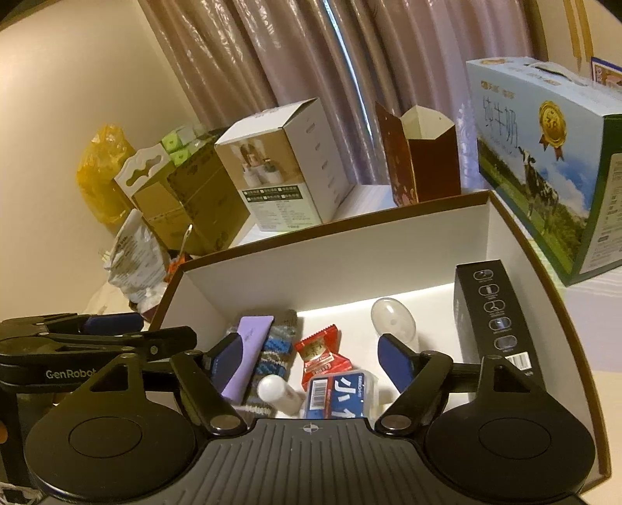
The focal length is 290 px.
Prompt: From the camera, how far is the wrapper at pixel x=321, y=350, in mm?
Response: Approximately 273 millimetres.

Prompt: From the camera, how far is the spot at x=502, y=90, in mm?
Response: Approximately 242 millimetres.

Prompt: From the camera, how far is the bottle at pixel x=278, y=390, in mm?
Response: Approximately 240 millimetres.

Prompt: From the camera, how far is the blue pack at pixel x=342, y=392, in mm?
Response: Approximately 211 millimetres.

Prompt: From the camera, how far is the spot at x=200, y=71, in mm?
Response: Approximately 1319 millimetres.

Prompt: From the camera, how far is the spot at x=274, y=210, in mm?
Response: Approximately 463 millimetres.

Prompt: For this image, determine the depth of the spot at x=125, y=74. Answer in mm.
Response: Approximately 1135 millimetres.

